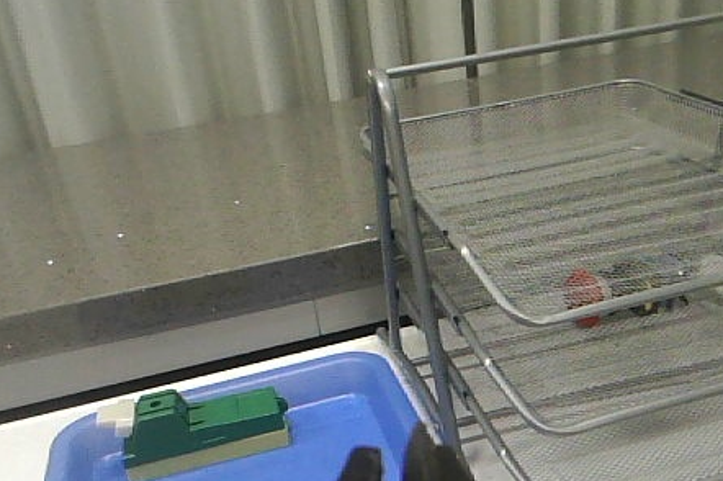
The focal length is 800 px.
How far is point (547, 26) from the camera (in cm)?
135.2
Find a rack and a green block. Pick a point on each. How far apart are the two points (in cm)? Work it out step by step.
Rack: pixel (642, 274), depth ~ 45.4 cm
Green block: pixel (177, 437), depth ~ 58.5 cm
Offset in the image plane ~ 31.9 cm
Depth offset = 58.5 - 45.4 = 13.1 cm
Straight-line distance = sqrt(offset in the image plane**2 + depth offset**2) = sqrt(31.9**2 + 13.1**2) = 34.5 cm
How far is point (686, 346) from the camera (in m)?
0.65
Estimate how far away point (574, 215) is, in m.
0.55
